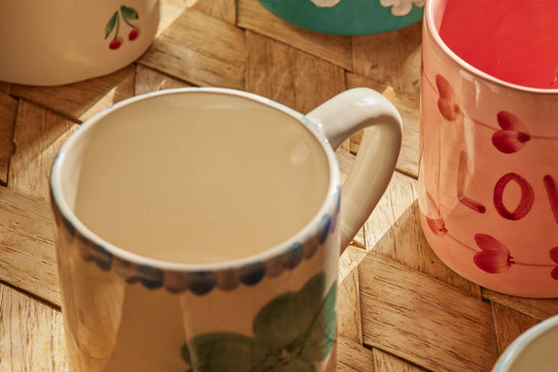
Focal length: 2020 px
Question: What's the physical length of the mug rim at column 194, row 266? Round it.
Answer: In real life, the mug rim at column 194, row 266 is about 8cm long.

